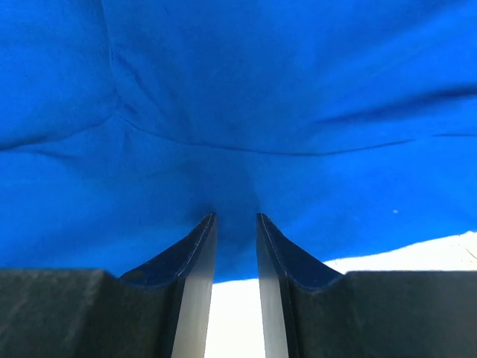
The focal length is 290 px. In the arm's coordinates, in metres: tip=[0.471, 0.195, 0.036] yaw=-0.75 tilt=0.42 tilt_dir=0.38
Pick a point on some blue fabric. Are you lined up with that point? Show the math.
Blue fabric: at (323, 115)
Spot straight below the gripper: (234, 214)
Gap right in the picture ≈ 0.040 m
Gap up in the picture ≈ 0.052 m
Picture right, in the arm's axes = (cos(yaw), sin(yaw)) = (cos(-0.75), sin(-0.75)) = (0.732, -0.682)
Picture up, in the arm's axes = (-sin(yaw), cos(yaw)) = (0.682, 0.732)
Move = gap right × picture right + gap up × picture up = 0.040 × (0.732, -0.682) + 0.052 × (0.682, 0.732) = (0.065, 0.011) m
New position = tip + move = (0.471, 0.195) + (0.065, 0.011) = (0.536, 0.206) m
Length of the move = √(0.065² + 0.011²) = 0.066 m
Lined up (within 0.02 m)? 0.066 ≥ 0.02, so no
